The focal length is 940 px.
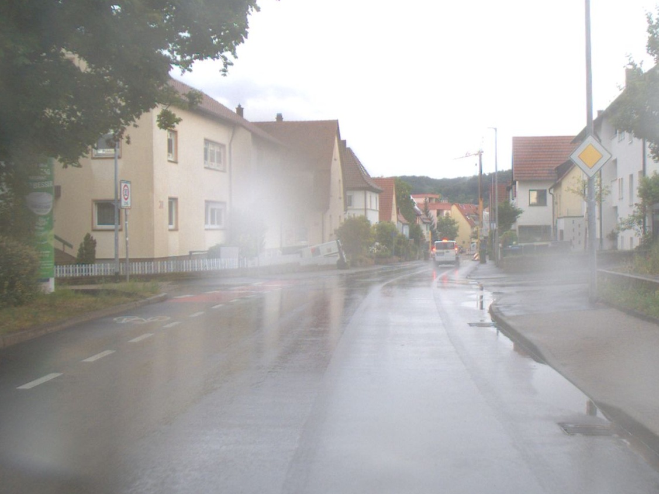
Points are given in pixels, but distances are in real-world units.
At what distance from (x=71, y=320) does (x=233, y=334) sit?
115 ft

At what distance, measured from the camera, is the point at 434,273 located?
2650 inches

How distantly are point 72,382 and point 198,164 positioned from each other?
35.0m

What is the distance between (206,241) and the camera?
45475 millimetres

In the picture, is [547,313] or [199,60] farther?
[547,313]

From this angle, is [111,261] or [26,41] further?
[111,261]

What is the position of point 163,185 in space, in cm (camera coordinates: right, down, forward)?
(-685, -244, 3965)

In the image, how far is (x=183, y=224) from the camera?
139 feet

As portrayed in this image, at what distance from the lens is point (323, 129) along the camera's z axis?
243ft

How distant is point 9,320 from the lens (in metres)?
14.4

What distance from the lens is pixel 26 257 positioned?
17.2 metres

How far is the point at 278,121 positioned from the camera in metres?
75.4

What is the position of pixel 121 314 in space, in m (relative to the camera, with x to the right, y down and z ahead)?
(-3.78, 1.18, 17.49)

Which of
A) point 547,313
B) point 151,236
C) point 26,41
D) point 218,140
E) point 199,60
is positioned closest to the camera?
point 26,41

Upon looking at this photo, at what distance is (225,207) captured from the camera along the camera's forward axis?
49070 millimetres

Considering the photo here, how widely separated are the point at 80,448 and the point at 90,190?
33447 mm

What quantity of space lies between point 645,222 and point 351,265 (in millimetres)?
30624

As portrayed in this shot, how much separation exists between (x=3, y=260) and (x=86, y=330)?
9.24 feet

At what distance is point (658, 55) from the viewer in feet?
65.0

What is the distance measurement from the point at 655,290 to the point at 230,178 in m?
35.8

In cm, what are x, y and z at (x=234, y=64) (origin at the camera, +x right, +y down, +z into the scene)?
(-192, -353, 1924)

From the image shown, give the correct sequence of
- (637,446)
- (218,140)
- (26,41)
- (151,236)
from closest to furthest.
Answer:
1. (637,446)
2. (26,41)
3. (151,236)
4. (218,140)

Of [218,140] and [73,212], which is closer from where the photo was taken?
[73,212]
